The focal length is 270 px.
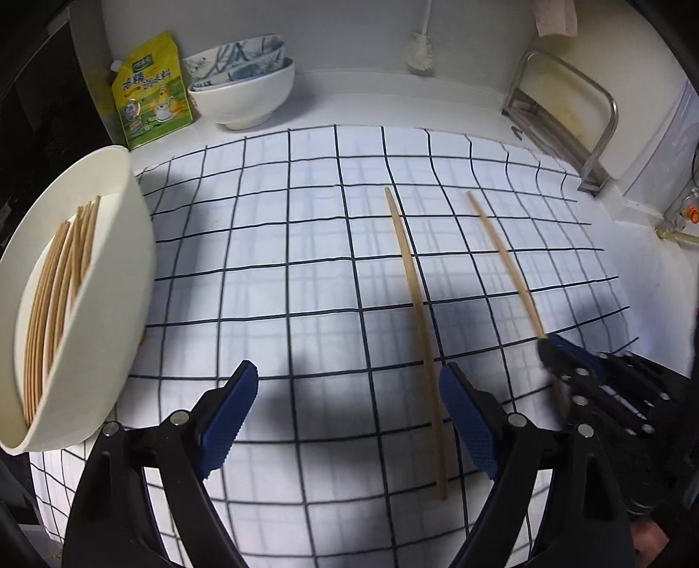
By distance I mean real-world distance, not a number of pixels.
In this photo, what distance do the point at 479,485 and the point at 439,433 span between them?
49mm

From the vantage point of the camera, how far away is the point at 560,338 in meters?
0.150

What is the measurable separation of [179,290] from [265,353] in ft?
0.283

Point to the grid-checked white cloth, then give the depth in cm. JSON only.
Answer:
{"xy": [284, 262], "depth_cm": 18.5}

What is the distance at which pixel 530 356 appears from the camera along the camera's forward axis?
160 mm

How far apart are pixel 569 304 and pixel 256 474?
0.274 meters

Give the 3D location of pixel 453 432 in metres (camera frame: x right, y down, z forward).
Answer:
(0.063, 0.084, 0.137)

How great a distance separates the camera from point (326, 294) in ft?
0.576

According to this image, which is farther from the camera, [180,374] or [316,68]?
[316,68]

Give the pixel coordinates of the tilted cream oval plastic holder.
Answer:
[88,306]

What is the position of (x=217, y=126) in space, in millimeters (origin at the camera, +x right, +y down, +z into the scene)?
(-184, -232, 287)

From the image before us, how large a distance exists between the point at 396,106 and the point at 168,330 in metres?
0.394

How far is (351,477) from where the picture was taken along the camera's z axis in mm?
125

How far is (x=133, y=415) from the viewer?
12.6 centimetres

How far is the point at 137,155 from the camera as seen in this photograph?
272mm

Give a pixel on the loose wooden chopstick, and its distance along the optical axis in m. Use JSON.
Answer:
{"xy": [423, 332], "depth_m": 0.164}

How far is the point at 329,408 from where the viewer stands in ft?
0.470

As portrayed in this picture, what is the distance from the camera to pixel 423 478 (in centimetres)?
12.4

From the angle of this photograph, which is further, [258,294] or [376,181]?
[376,181]

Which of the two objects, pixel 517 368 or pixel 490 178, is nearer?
pixel 517 368
